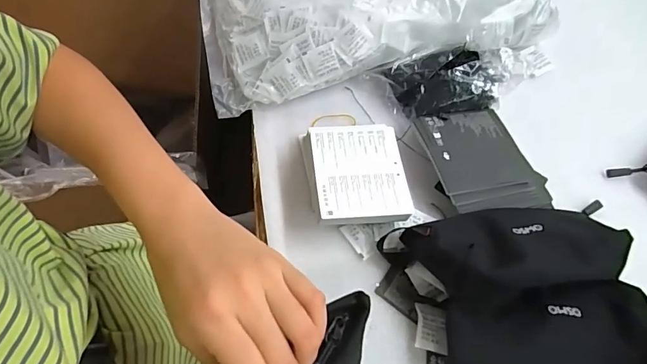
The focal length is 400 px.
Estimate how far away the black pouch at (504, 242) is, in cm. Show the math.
Endpoints: (387, 260), (631, 236)
Real size: about 22.8 cm
Apparent size = sqrt((631 - 387)^2 + (260 - 236)^2) = 245 px
Depth = focal length * real size / apparent size = 400 * 22.8 / 245 = 37.2 cm
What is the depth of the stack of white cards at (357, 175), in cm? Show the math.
Endpoints: (307, 176), (406, 176)
Real size: about 10.5 cm
Apparent size = 406 - 307 = 99 px
Depth = focal length * real size / apparent size = 400 * 10.5 / 99 = 42.4 cm
